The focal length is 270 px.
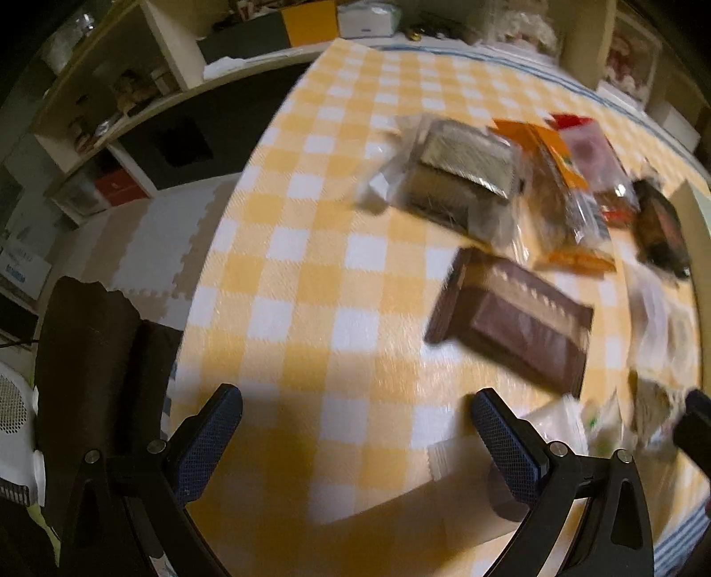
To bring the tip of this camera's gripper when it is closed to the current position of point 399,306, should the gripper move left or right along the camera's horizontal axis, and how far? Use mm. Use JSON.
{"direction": "right", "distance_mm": 23}

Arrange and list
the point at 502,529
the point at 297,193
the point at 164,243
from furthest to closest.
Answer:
the point at 164,243, the point at 297,193, the point at 502,529

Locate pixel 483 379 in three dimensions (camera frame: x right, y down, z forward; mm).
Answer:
(61, 32, 120)

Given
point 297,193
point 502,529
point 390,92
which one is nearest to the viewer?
point 502,529

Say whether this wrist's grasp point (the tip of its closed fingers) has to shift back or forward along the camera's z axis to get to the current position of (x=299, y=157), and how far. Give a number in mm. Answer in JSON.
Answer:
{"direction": "forward", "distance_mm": 33}

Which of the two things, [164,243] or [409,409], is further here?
[164,243]

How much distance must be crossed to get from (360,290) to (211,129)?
0.589 meters

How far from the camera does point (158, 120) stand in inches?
16.90

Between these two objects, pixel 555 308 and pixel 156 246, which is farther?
pixel 156 246

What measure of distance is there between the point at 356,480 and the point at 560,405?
0.339ft

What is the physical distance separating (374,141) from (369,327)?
0.133 m

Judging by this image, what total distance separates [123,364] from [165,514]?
1.333 feet

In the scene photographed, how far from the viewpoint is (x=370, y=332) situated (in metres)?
0.130

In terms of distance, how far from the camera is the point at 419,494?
0.339 ft

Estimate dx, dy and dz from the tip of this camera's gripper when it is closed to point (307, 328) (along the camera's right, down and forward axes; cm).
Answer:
(-2.0, -2.7, 0.0)

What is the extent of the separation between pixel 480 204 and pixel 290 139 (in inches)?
5.23

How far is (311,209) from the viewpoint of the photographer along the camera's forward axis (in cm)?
15.1

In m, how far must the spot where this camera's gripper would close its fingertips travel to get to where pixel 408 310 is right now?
0.044

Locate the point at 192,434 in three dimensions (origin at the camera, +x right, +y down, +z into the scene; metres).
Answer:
(-0.050, 0.039, 0.074)

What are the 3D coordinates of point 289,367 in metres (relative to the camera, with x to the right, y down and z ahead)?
(-0.028, 0.026, 0.125)

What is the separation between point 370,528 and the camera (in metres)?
0.099

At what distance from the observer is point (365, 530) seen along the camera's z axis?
0.323 ft

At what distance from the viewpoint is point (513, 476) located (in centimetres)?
6.9

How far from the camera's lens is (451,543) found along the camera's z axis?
9.2cm

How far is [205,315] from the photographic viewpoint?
0.132m

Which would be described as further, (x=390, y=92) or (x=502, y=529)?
(x=390, y=92)

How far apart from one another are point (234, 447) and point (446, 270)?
134mm
